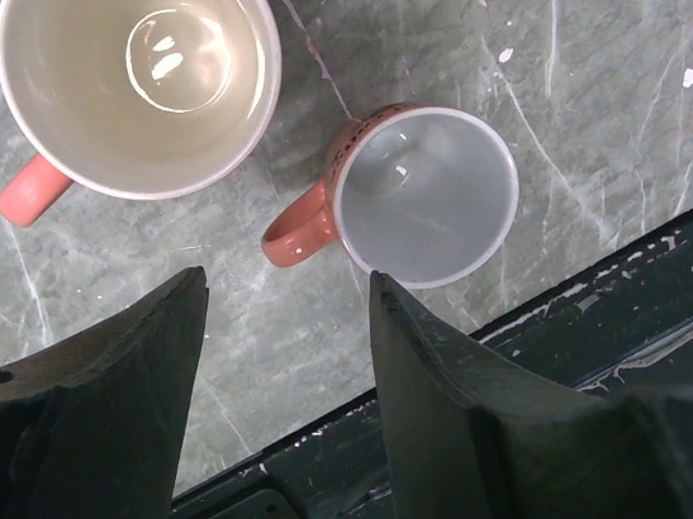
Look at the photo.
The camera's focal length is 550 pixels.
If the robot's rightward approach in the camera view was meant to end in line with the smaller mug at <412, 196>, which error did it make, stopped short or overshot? stopped short
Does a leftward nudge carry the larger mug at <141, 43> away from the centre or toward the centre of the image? away from the centre
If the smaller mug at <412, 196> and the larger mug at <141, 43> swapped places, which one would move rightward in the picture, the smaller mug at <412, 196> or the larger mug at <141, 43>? the larger mug
